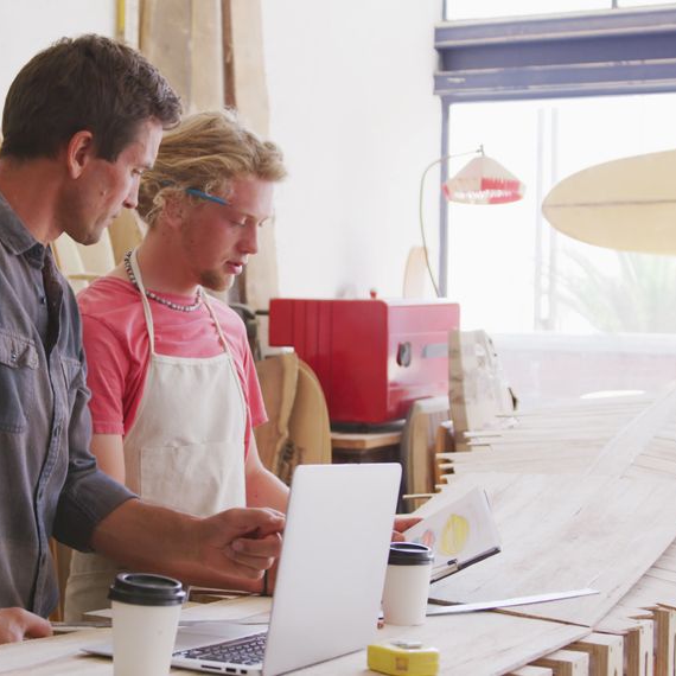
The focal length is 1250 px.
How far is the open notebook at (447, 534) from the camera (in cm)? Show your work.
Endpoints: (406, 540), (487, 494)
Physical size ≈ 13.0 cm
Apparent size = √((487 − 406)² + (540 − 494)²) = 93 px
Distance = focal length × physical size / apparent size = 1250 × 13.0 / 93 = 174.7 cm
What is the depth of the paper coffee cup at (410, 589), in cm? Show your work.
Endpoints: (412, 542), (401, 626)
Physical size ≈ 10.3 cm
Apparent size = √((412 − 401)² + (626 − 542)²) = 85 px
Distance = focal length × physical size / apparent size = 1250 × 10.3 / 85 = 151.5 cm
